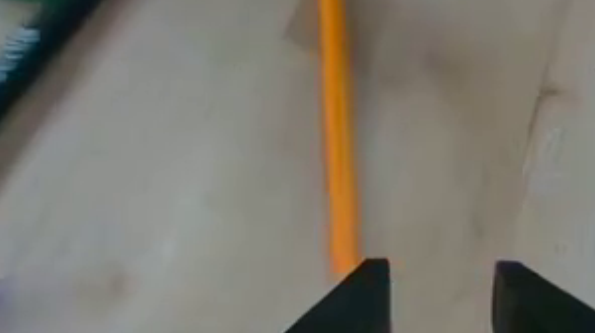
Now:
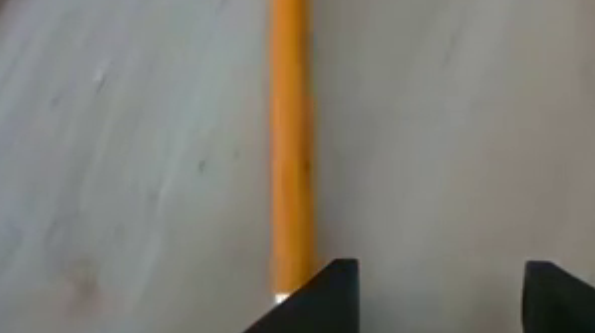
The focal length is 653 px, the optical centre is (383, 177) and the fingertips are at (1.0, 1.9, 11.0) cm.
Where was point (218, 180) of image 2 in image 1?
[216, 211]
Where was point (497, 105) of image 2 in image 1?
[396, 180]
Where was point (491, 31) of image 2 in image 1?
[392, 133]
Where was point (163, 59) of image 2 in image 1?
[179, 132]
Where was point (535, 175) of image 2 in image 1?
[420, 227]
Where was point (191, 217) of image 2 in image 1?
[196, 235]
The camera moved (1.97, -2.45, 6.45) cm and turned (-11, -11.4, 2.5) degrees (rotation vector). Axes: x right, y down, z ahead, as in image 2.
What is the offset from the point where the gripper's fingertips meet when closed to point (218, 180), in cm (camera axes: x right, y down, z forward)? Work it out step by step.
Same point in image 1: (216, 211)
Lens distortion: small
Without the rotation = (216, 211) rotated by (11, 11.4, -2.5) degrees = (348, 90)
Shift in x = 348 - 218 = 130 px
Pixels from centre = 348 - 383 = -35 px
Depth = (focal length * move right - pixels from centre * move ahead) / shift = (653 * 1.97 - (-35) * 6.45) / 130 = (1286.41 - (-225.75)) / 130 = 1512.16 / 130 = 11.6 cm
Right of the camera = (x - centre x) * depth / focal length = (218 - 383) * 11.6 / 653 = -2.9 cm
Down from the camera = (y - centre y) * depth / focal length = (180 - 177) * 11.6 / 653 = 0.1 cm
From the fingertips = (right, down, depth) - fingertips = (-2.9, 0.1, 11.6) - (1.0, 1.9, 11.0) = (-3.9, -1.8, 0.6) cm
Between the fingers? maybe
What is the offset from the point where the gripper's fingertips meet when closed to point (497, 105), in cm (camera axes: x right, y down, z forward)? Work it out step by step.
Same point in image 1: (396, 180)
Lens distortion: small
Without the rotation = (396, 180) rotated by (11, 11.4, -2.5) degrees = (527, 48)
Shift in y = 48 - 105 = -57 px
Pixels from centre = 48 - 177 = -129 px
Depth = (focal length * move down - pixels from centre * move ahead) / shift = (653 * (-2.45) - (-129) * 6.45) / (-57) = (-1599.85 - (-832.05)) / (-57) = -767.8 / (-57) = 13.5 cm
Right of the camera = (x - centre x) * depth / focal length = (497 - 383) * 13.5 / 653 = 2.4 cm
Down from the camera = (y - centre y) * depth / focal length = (105 - 177) * 13.5 / 653 = -1.5 cm
From the fingertips = (right, down, depth) - fingertips = (2.4, -1.5, 13.5) - (1.0, 1.9, 11.0) = (1.4, -3.4, 2.5) cm
Between the fingers? no
